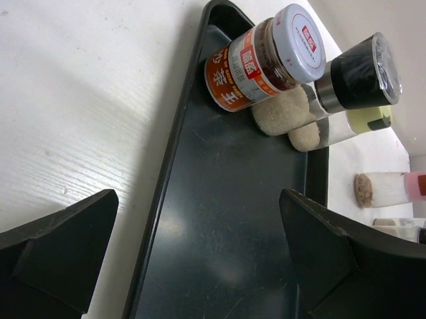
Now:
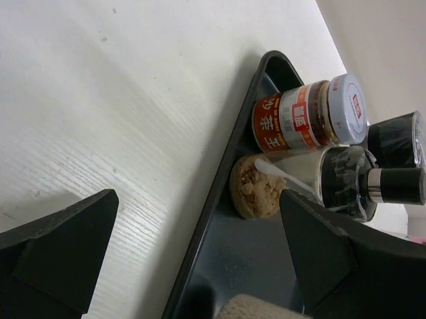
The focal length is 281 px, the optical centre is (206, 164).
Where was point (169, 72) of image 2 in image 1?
[95, 39]
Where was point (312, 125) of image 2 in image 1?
[263, 68]
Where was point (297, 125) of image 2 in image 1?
[249, 72]
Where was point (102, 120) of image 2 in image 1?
[21, 102]
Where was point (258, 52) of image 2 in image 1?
[201, 4]
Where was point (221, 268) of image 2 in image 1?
[196, 236]
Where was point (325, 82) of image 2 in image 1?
[271, 19]
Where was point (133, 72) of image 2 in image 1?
[49, 45]
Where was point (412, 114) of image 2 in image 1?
[372, 36]
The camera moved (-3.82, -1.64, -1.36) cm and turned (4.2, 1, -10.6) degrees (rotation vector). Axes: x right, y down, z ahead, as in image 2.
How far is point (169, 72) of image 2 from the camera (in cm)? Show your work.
Same point in image 1: (95, 39)
Lens distortion: small
Without the rotation = (95, 39) rotated by (-4.2, -1, 10.6) degrees = (115, 44)
Shift in x = 115 − 169 = -54 px
Pixels from centre = 115 − 206 = -91 px
Depth = (focal length × move right − pixels from centre × move ahead) / shift = (281 × (-3.82) − (-91) × (-1.36)) / (-54) = (-1073.42 − 123.76) / (-54) = -1197.18 / (-54) = 22.2 cm
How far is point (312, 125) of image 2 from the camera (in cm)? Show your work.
Same point in image 1: (263, 68)
Lens distortion: small
Without the rotation = (263, 68) rotated by (-4.2, -1, 10.6) degrees = (271, 102)
Shift in x = 271 − 312 = -41 px
Pixels from centre = 271 − 206 = 65 px
Depth = (focal length × move right − pixels from centre × move ahead) / shift = (281 × (-3.82) − 65 × (-1.36)) / (-41) = (-1073.42 − (-88.4)) / (-41) = -985.02 / (-41) = 24.0 cm
